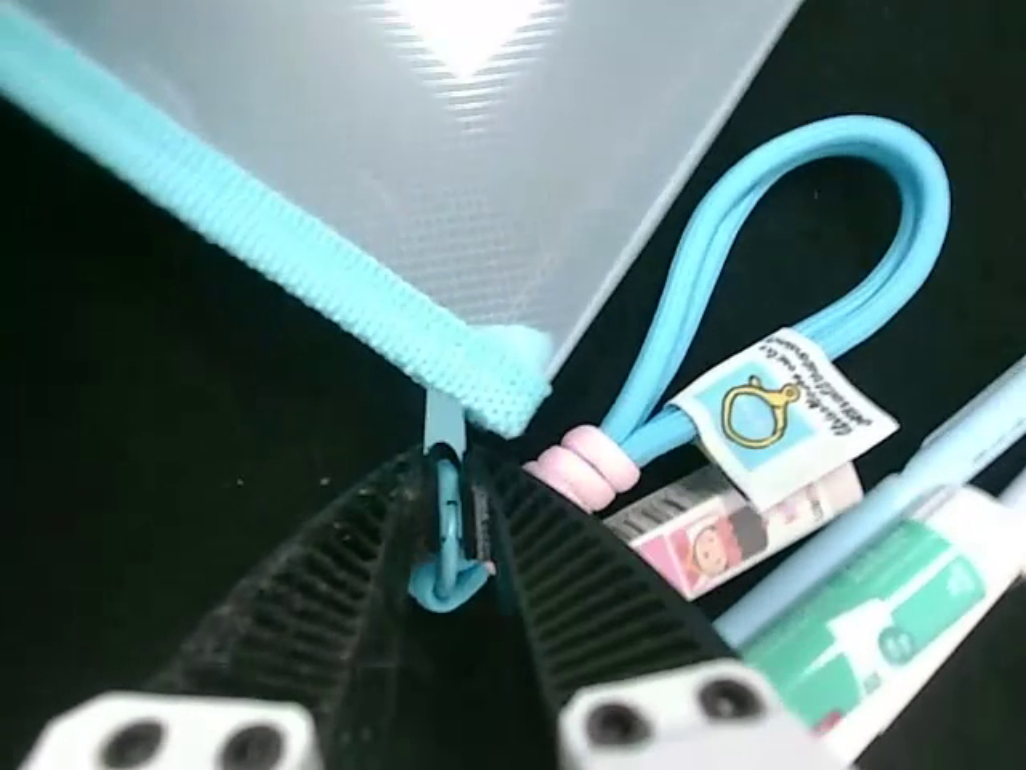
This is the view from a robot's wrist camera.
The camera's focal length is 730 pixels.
If I exchange the positions of the light-blue pen at (988,424) and the white tag at (778,416), which way does the light-blue pen at (988,424) travel in this photo, left or right? Return JSON. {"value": "left"}
Supposing the image were spun a quarter turn four times, would the light-blue pen at (988,424) lie to the right or left of the white tag at (778,416)? Return JSON. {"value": "right"}
